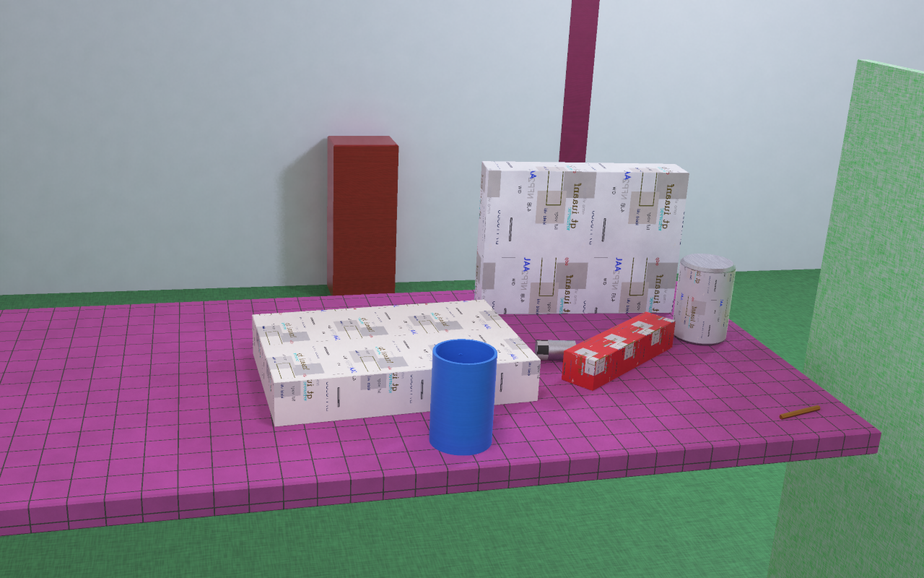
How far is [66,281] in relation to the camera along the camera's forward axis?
3.501 m

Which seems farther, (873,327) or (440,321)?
(873,327)

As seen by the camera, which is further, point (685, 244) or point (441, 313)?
point (685, 244)

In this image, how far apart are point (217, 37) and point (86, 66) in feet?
1.411

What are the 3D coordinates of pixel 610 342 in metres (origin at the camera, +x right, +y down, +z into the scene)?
(0.185, 0.067, 1.261)

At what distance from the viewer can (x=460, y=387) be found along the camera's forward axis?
3.374ft

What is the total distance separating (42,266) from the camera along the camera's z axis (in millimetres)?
3466

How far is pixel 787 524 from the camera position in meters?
1.829

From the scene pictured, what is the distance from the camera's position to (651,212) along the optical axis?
1426mm

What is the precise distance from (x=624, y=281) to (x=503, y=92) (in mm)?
2282

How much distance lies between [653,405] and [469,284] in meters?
2.623

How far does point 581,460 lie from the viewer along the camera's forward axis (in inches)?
41.89

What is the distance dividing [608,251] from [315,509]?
1.158m

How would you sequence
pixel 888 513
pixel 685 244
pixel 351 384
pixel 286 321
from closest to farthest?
1. pixel 351 384
2. pixel 286 321
3. pixel 888 513
4. pixel 685 244

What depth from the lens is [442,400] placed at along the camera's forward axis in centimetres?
104.1

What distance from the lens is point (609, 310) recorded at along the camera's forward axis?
1468 millimetres

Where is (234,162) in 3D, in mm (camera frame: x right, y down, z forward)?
(-783, -437, 3495)
